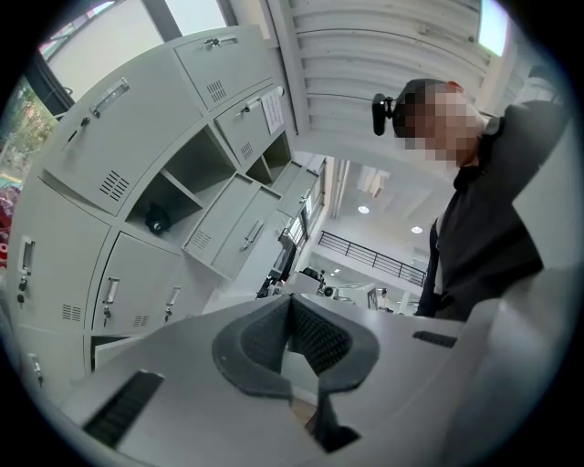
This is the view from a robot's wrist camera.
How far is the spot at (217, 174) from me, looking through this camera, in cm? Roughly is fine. 64 centimeters from the camera.
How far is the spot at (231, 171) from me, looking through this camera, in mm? I'd say 596 millimeters.
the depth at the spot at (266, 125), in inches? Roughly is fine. The spot at (266, 125) sits about 24 inches away.
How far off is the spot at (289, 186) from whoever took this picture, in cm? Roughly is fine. Maybe 93 centimeters.
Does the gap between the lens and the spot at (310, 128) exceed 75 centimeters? yes
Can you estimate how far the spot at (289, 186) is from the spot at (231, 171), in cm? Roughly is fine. About 44 centimeters.
